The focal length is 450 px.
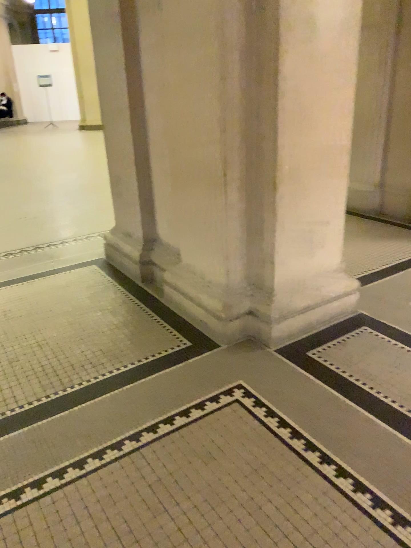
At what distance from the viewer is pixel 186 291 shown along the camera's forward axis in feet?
9.14

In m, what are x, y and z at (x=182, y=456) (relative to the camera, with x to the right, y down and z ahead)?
(-0.09, 0.74, 1.77)

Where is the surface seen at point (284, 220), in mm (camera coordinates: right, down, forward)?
(426, -253, 2410)

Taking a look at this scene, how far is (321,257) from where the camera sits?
2674 millimetres

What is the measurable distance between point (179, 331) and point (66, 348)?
0.65 meters

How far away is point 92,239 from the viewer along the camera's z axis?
4391 millimetres

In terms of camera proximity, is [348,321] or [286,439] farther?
[348,321]

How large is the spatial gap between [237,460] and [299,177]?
1417mm

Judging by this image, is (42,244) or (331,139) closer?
(331,139)

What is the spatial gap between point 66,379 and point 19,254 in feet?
6.87

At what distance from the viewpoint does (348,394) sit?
2.09 m

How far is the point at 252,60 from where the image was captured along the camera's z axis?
213 cm

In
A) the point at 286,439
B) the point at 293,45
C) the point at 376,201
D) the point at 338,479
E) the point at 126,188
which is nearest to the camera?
the point at 338,479

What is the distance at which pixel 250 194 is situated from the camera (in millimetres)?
2434

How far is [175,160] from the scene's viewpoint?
2.69 metres

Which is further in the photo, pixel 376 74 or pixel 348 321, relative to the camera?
pixel 376 74

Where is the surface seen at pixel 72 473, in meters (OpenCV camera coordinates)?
(-0.50, 0.78, 1.72)

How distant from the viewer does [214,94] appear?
218cm

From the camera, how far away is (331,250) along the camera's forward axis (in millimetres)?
2709

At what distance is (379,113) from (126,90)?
2.68m

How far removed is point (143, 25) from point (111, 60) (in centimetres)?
41

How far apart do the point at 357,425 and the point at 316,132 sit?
1.44 metres

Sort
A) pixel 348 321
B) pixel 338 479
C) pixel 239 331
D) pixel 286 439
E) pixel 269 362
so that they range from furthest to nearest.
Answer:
1. pixel 348 321
2. pixel 239 331
3. pixel 269 362
4. pixel 286 439
5. pixel 338 479
